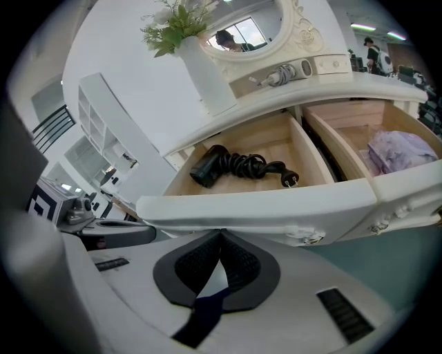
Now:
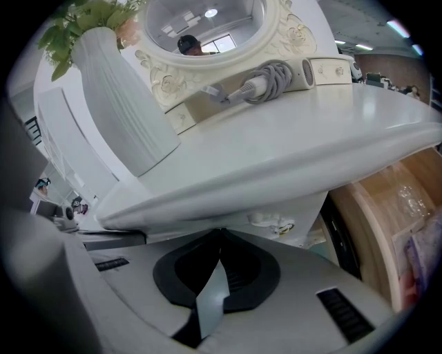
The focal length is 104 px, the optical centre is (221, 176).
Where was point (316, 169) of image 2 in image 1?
[282, 96]
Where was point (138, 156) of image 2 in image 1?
[221, 103]
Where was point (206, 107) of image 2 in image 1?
[244, 88]
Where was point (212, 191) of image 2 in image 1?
[260, 102]
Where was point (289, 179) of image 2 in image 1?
[276, 98]
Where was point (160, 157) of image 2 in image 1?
[231, 105]
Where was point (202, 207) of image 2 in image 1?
[258, 106]
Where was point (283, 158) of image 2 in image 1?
[275, 95]
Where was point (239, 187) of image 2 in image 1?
[266, 100]
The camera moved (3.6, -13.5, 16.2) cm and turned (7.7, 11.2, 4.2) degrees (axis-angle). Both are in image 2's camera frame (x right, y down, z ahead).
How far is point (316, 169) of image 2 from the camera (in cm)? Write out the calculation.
Match in image 1: (282, 96)
Lens distortion: too large to triangulate
Depth ≈ 3.2 cm
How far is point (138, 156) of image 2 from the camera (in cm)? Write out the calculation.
Match in image 1: (221, 103)
Lens distortion: too large to triangulate
Depth ≈ 10.4 cm
